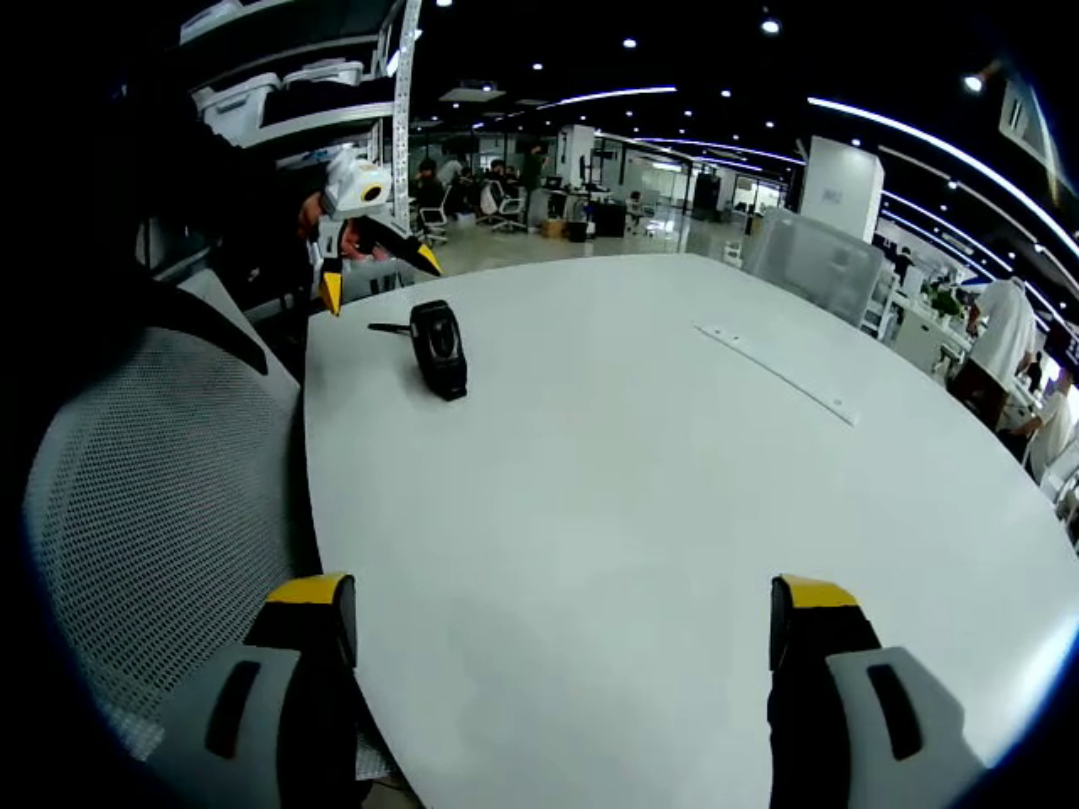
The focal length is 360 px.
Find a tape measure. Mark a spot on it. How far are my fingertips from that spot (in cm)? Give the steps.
Where the fingertips would meet: pixel (562, 578), depth ~ 12.5 cm
Tape measure: pixel (439, 349), depth ~ 34.8 cm
Forward = object depth - fingertip depth = 34.8 - 12.5 = 22.3 cm
Right of the fingertips ~ -11.9 cm
Down from the fingertips ~ -12.8 cm
Total distance = sqrt(forward**2 + right**2 + down**2) = sqrt(22.3**2 + (-11.9)**2 + (-12.8)**2) = 28.3 cm
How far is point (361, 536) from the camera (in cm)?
23.2
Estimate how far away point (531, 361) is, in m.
0.439
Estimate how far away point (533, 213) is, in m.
4.767
